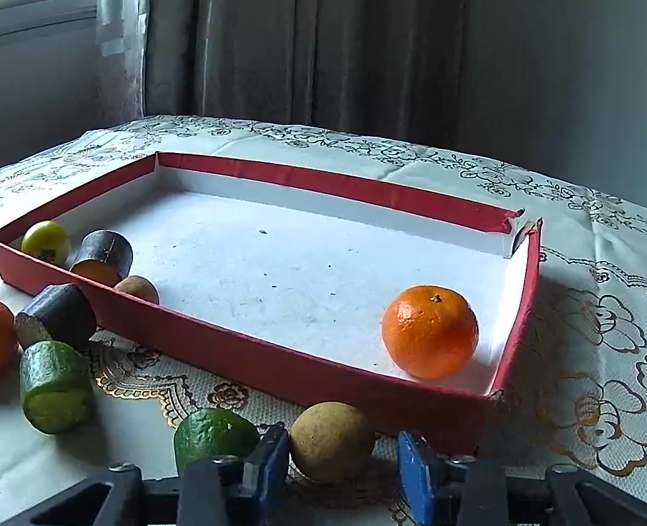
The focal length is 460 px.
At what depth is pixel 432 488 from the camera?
0.277ft

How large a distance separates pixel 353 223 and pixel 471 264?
0.09 metres

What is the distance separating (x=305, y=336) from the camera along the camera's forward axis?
0.770 ft

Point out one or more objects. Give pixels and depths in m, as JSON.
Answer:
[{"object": "adjacent green avocado-shaped fruit", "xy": [212, 434], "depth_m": 0.140}, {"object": "small round tan fruit", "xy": [331, 441], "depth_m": 0.129}, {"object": "shallow red cardboard tray", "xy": [285, 368], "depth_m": 0.178}]

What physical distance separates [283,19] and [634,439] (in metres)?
0.92

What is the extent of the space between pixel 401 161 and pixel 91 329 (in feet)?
1.30

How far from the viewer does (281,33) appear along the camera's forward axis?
0.86 metres

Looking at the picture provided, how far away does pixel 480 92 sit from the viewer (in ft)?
3.88

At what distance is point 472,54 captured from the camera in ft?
3.82

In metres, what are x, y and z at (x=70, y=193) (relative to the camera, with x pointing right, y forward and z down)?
(-0.194, 0.322, -0.059)

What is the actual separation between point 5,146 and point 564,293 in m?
0.98

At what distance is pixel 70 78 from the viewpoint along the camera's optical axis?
0.81 m

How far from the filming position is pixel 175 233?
0.33m

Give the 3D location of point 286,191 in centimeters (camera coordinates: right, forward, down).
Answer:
(-2.9, 36.6, -5.7)

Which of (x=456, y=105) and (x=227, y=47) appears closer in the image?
(x=227, y=47)

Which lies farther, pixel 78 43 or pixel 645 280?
pixel 78 43

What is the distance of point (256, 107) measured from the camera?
2.967ft

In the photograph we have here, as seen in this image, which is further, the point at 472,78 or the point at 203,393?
the point at 472,78
